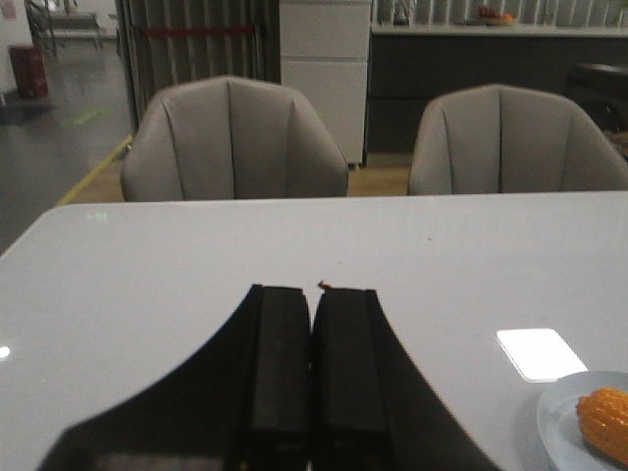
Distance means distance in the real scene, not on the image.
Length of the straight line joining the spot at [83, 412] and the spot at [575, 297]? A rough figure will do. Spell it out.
Five hundred fifty-nine millimetres.

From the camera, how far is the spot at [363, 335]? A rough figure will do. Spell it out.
Ninety-five millimetres.

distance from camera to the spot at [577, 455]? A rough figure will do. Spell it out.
Three hundred eighty-six millimetres.

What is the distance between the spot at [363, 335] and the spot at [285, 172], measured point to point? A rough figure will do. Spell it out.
One thousand thirty-nine millimetres.

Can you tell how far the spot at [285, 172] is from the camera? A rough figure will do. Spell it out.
One thousand one hundred twenty-three millimetres.

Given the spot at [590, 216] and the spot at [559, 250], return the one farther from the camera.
The spot at [590, 216].

